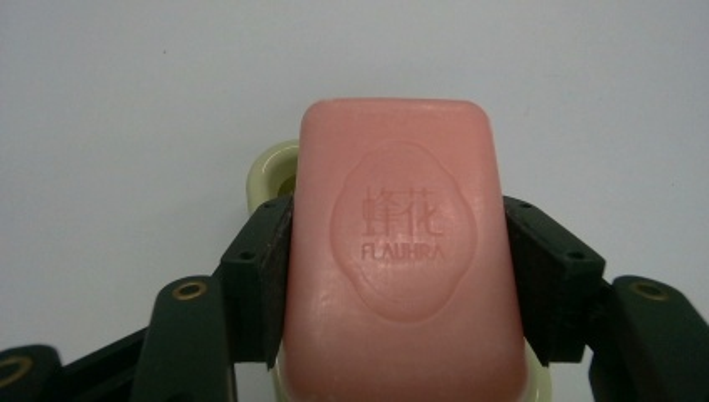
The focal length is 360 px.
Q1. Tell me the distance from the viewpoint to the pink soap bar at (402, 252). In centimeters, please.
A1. 7.7 cm

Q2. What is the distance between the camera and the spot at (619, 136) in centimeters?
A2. 19.6 cm

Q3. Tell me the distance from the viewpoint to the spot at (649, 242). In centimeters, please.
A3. 16.8 cm

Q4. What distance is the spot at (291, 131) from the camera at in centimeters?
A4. 18.9 cm

